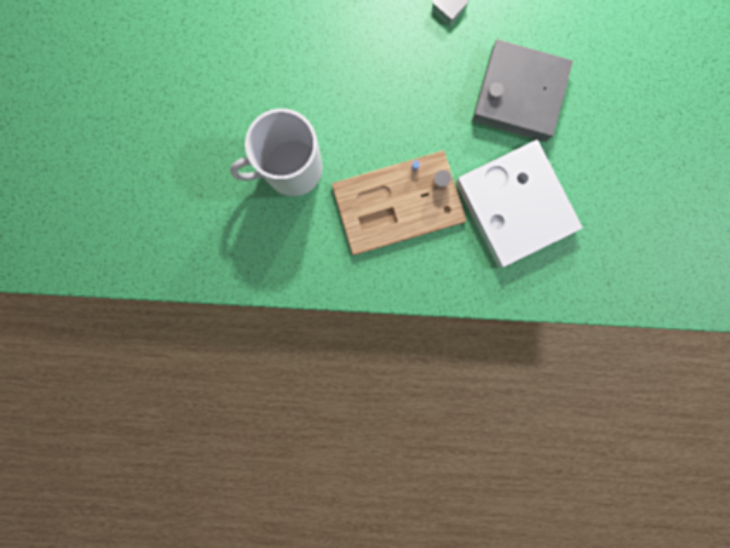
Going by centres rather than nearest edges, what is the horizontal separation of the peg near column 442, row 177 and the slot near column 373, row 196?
about 95 mm

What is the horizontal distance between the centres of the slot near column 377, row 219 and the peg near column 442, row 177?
about 102 mm

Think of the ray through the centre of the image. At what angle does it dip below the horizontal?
about 86°

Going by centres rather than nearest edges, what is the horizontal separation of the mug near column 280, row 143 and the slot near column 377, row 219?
about 142 mm

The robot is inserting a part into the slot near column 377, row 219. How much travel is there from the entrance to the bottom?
about 9 mm

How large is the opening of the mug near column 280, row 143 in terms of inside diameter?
about 80 mm

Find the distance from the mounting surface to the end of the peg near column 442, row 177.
about 24 mm

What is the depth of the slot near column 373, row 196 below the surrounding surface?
about 4 mm

